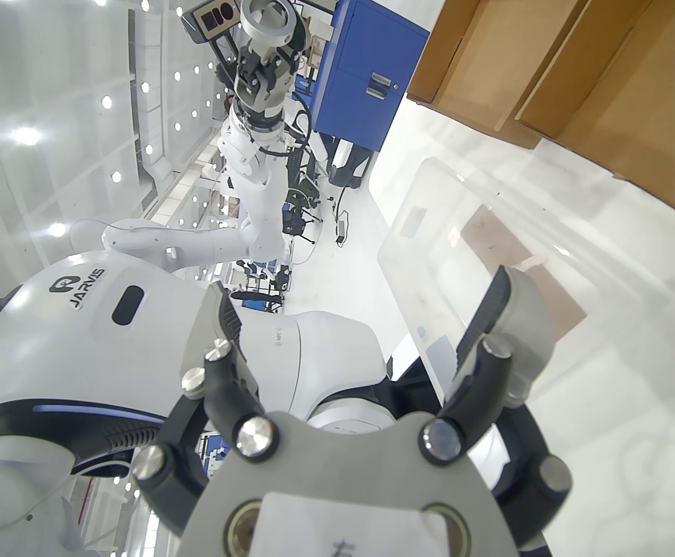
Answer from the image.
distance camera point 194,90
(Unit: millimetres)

approximately 4947 millimetres

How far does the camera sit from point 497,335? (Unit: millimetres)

approximately 81 millimetres

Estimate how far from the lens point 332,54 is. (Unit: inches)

approximately 46.1 inches

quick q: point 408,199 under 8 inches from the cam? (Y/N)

N

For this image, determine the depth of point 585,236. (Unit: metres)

approximately 0.259 metres

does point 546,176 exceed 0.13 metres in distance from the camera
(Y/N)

Y

